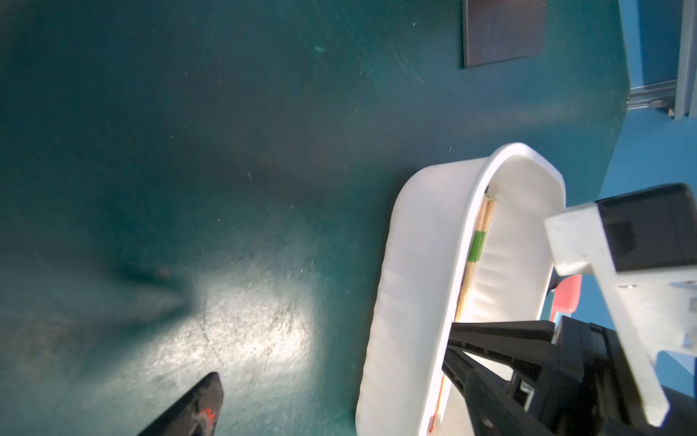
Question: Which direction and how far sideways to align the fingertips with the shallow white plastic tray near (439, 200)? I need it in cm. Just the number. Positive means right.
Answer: +5.2

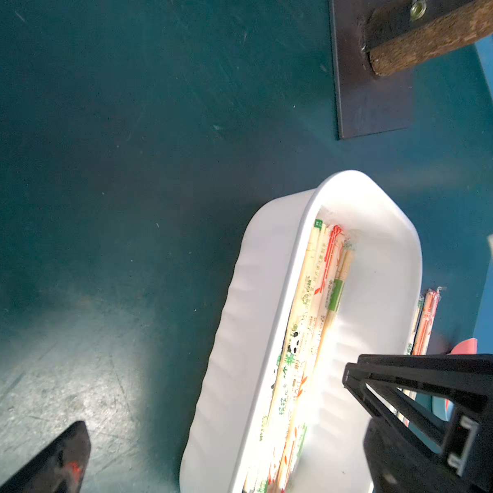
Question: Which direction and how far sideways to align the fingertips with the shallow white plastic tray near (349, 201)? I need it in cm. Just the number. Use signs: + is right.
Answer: +8.1

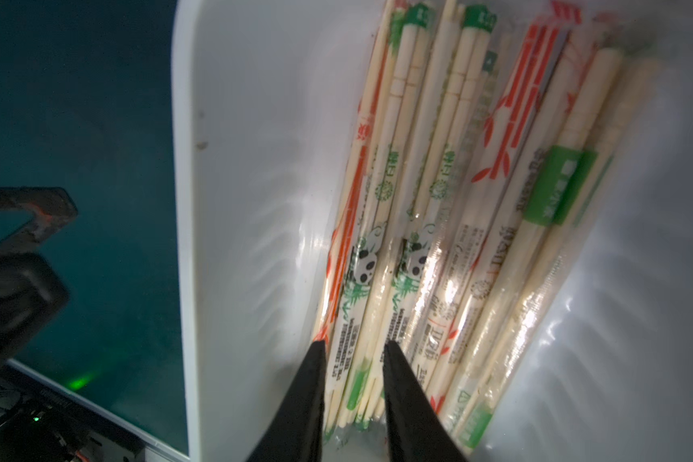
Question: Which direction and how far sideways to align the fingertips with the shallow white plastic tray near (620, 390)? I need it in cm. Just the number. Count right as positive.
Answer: +10.1

